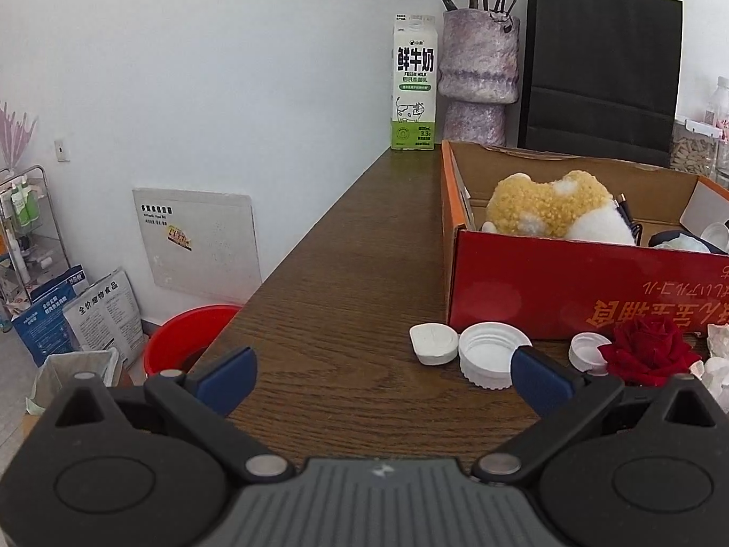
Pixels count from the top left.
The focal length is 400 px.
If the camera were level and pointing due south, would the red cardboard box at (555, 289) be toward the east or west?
west
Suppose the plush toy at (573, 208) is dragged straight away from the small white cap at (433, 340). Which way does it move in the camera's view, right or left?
right
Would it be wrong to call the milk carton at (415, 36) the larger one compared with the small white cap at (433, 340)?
no
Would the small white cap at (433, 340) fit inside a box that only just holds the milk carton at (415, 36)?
yes
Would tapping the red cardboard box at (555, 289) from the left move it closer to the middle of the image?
no
